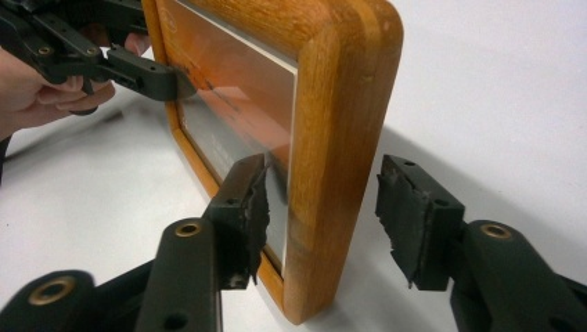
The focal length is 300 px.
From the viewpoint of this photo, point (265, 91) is 8.7 cm away.
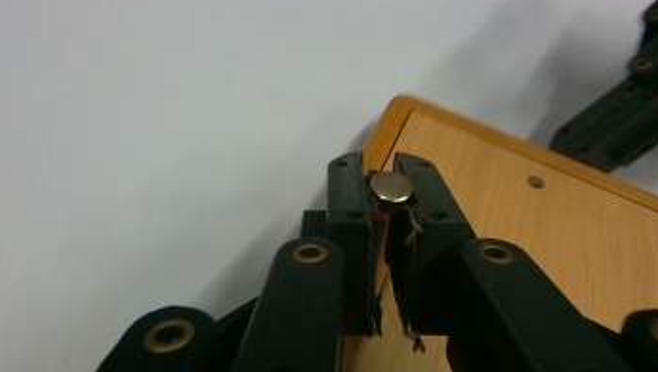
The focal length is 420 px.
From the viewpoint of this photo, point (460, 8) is 23.9 cm away.
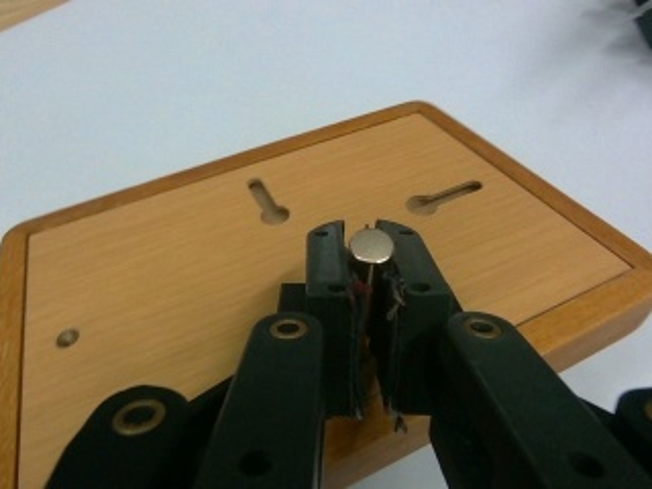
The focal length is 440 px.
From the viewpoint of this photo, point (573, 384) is 14.5 cm away.
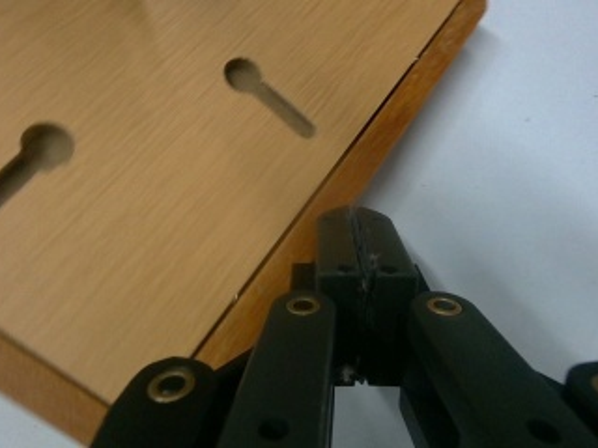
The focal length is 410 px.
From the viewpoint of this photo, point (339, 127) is 10.8 cm away.
